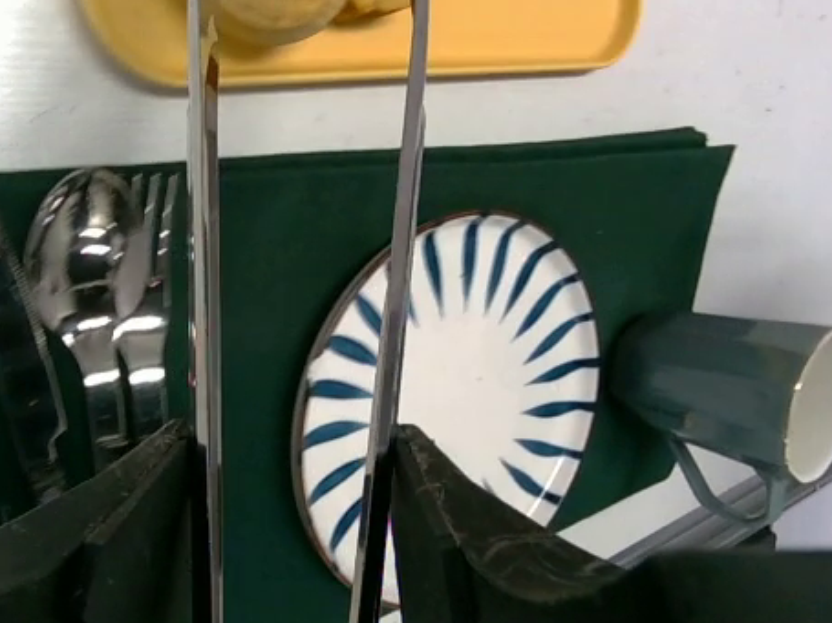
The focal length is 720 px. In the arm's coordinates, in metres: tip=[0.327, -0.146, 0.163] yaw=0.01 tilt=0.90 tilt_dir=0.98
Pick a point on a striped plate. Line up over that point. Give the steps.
Striped plate: pixel (501, 364)
Spot straight below the gripper: (94, 348)
Offset right in the picture ≈ 0.216 m
Offset up in the picture ≈ -0.030 m
Picture right, in the arm's axes = (cos(yaw), sin(yaw)) = (cos(0.01), sin(0.01)) = (1.000, 0.010)
Picture up, in the arm's axes = (-sin(yaw), cos(yaw)) = (-0.010, 1.000)
Move = offset right × picture right + offset up × picture up = 0.216 × (1.000, 0.010) + (-0.030) × (-0.010, 1.000) = (0.216, -0.028) m
Goal = tip + move = (0.327, -0.146) + (0.216, -0.028) = (0.543, -0.174) m
Distance to move = √(0.216² + (-0.028)²) = 0.218 m
Lined up before the move (within 0.02 m)? 0.218 ≥ 0.02, so no
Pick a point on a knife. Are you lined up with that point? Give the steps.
Knife: pixel (13, 337)
Spot straight below the gripper: (94, 348)
Offset right in the picture ≈ -0.027 m
Offset up in the picture ≈ 0.006 m
Picture right, in the arm's axes = (cos(yaw), sin(yaw)) = (cos(0.01), sin(0.01)) = (1.000, 0.010)
Picture up, in the arm's axes = (-sin(yaw), cos(yaw)) = (-0.010, 1.000)
Move = offset right × picture right + offset up × picture up = -0.027 × (1.000, 0.010) + 0.006 × (-0.010, 1.000) = (-0.027, 0.006) m
Goal = tip + move = (0.327, -0.146) + (-0.027, 0.006) = (0.300, -0.140) m
Distance to move = √((-0.027)² + 0.006²) = 0.028 m
Lined up (within 0.02 m)? 0.028 ≥ 0.02, so no
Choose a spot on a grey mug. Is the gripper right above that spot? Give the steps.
Grey mug: pixel (754, 391)
Spot straight below the gripper: (94, 348)
Offset right in the picture ≈ 0.308 m
Offset up in the picture ≈ -0.041 m
Picture right, in the arm's axes = (cos(yaw), sin(yaw)) = (cos(0.01), sin(0.01)) = (1.000, 0.010)
Picture up, in the arm's axes = (-sin(yaw), cos(yaw)) = (-0.010, 1.000)
Move = offset right × picture right + offset up × picture up = 0.308 × (1.000, 0.010) + (-0.041) × (-0.010, 1.000) = (0.308, -0.038) m
Goal = tip + move = (0.327, -0.146) + (0.308, -0.038) = (0.635, -0.184) m
Distance to move = √(0.308² + (-0.038)²) = 0.310 m
Lined up (within 0.02 m)? 0.310 ≥ 0.02, so no
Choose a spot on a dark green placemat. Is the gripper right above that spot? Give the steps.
Dark green placemat: pixel (628, 203)
Spot straight below the gripper: (94, 348)
Offset right in the picture ≈ 0.304 m
Offset up in the picture ≈ 0.055 m
Picture right, in the arm's axes = (cos(yaw), sin(yaw)) = (cos(0.01), sin(0.01)) = (1.000, 0.010)
Picture up, in the arm's axes = (-sin(yaw), cos(yaw)) = (-0.010, 1.000)
Move = offset right × picture right + offset up × picture up = 0.304 × (1.000, 0.010) + 0.055 × (-0.010, 1.000) = (0.303, 0.058) m
Goal = tip + move = (0.327, -0.146) + (0.303, 0.058) = (0.630, -0.088) m
Distance to move = √(0.303² + 0.058²) = 0.309 m
Lined up (within 0.02 m)? 0.309 ≥ 0.02, so no
